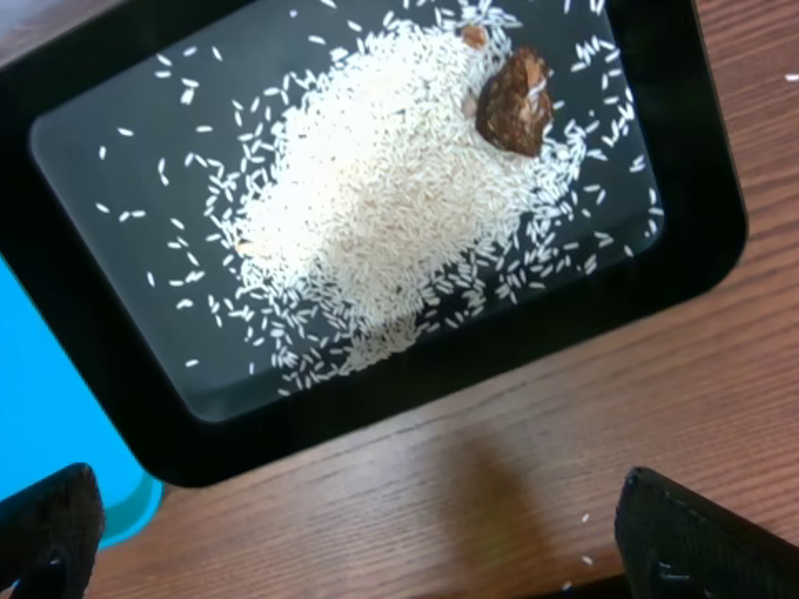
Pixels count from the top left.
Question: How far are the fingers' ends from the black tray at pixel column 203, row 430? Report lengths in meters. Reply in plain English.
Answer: My estimate: 0.199 meters.

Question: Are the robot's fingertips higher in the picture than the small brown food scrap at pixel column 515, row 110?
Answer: No.

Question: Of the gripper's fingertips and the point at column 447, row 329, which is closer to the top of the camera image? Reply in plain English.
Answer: The point at column 447, row 329 is closer to the top edge than the gripper's fingertips.

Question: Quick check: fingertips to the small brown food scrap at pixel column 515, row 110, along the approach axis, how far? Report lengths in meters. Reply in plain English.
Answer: The small brown food scrap at pixel column 515, row 110: 0.139 meters.

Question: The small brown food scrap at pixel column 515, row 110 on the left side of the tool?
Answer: no

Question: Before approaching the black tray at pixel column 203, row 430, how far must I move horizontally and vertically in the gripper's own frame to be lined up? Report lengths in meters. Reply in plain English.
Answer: The sideways and vertical offset from the gripper's axis to the black tray at pixel column 203, row 430 is 0.079 meters to the left and 0.105 meters down.

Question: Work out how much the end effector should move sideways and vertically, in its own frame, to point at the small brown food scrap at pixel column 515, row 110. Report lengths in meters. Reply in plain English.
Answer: The alignment correction needed for the small brown food scrap at pixel column 515, row 110 in the gripper frame is 0.058 meters to the right and 0.051 meters up.

